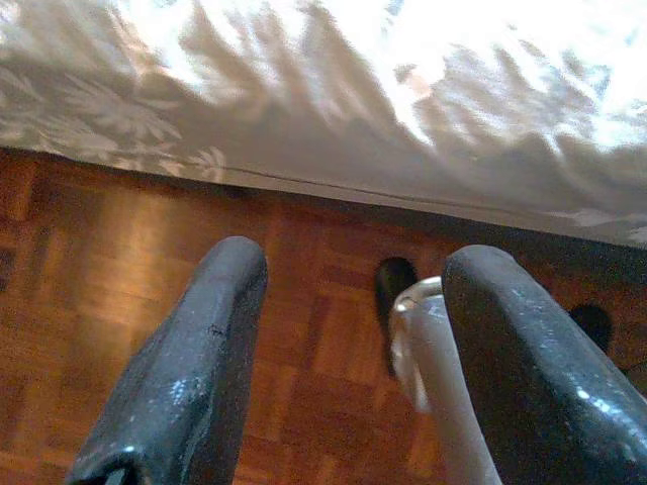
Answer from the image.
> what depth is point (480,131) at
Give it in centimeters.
approx. 26.0 cm
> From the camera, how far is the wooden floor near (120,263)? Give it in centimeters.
approx. 69.8 cm
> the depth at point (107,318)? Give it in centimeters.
approx. 69.9 cm
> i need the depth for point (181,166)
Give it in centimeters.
approx. 42.2 cm
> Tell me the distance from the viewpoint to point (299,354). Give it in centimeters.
approx. 68.8 cm
